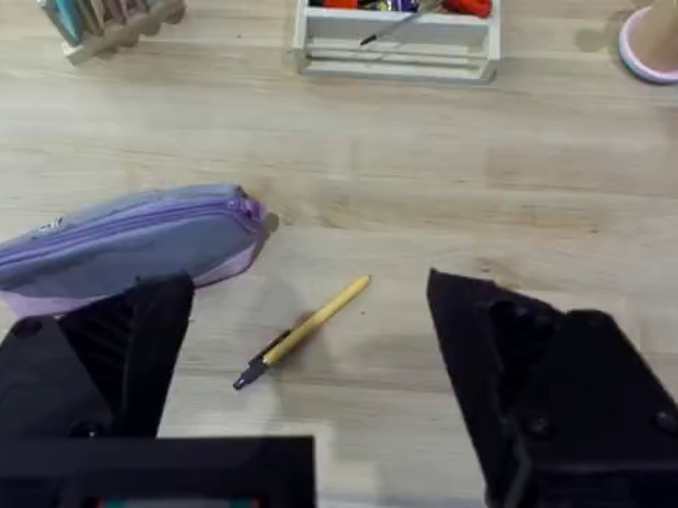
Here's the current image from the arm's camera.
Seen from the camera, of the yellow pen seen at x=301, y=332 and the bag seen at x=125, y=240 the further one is the yellow pen.
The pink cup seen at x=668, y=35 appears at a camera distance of 46cm.
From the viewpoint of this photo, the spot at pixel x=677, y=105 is 50cm away.
